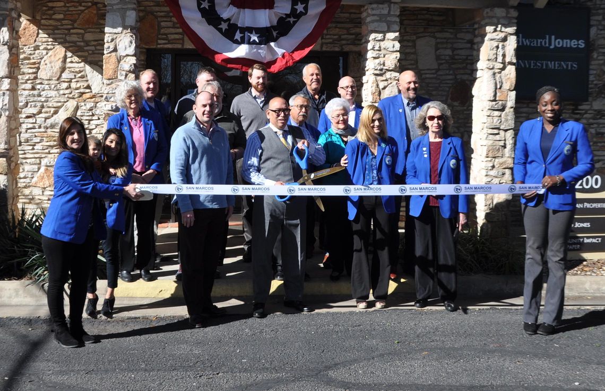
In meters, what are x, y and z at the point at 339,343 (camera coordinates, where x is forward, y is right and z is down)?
(5.36, 0.31, 1.23)

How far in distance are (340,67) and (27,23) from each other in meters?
5.16

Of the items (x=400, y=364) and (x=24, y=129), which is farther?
(x=24, y=129)

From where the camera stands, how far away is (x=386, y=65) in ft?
29.5

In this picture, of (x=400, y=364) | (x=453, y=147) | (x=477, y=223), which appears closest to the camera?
(x=400, y=364)

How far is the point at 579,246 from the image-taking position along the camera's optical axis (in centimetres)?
796

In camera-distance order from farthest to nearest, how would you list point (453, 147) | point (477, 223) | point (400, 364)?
point (477, 223) > point (453, 147) > point (400, 364)

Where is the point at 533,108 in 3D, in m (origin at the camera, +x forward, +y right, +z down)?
(11.05, 3.93, -1.48)

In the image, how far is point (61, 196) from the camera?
17.1ft

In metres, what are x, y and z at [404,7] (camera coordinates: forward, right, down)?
(10.70, 1.68, -3.12)

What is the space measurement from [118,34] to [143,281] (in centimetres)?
358

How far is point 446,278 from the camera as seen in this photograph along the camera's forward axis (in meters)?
6.39

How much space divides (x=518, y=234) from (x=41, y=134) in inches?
310

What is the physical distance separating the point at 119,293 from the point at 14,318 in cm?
104

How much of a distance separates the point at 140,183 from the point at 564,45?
306 inches

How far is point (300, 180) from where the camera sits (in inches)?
244

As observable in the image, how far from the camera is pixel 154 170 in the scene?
6684 millimetres

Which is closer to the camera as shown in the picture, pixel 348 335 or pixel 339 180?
pixel 348 335

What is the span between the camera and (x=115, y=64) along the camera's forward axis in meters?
8.56

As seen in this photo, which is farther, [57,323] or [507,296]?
[507,296]

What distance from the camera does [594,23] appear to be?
11.0 meters

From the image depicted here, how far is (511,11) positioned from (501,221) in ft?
9.82

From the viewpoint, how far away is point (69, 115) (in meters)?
10.5
